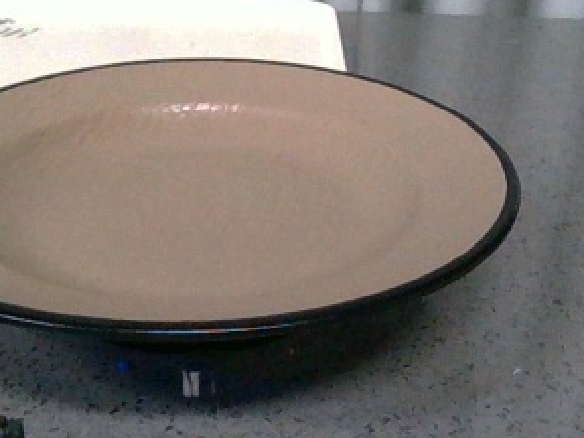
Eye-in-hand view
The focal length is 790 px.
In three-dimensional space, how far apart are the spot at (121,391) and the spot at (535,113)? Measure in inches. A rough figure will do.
13

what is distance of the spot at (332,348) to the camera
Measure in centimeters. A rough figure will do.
26

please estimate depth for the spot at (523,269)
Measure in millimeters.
312

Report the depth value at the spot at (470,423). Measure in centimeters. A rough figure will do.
23

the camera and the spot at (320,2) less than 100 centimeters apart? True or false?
true

